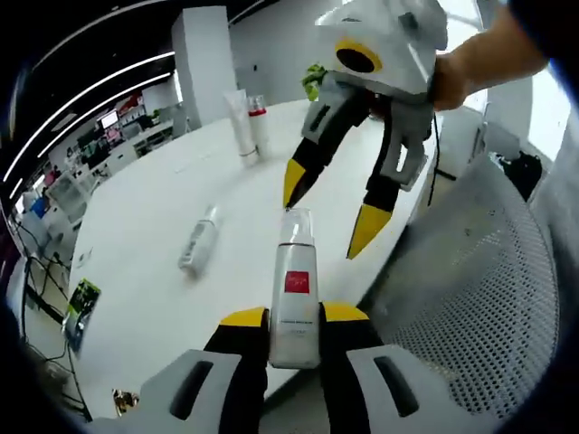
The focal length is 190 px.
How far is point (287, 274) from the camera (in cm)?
11.3
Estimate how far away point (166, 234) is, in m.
0.287
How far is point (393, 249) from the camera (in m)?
0.229
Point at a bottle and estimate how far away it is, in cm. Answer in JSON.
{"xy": [294, 325], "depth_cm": 9.0}
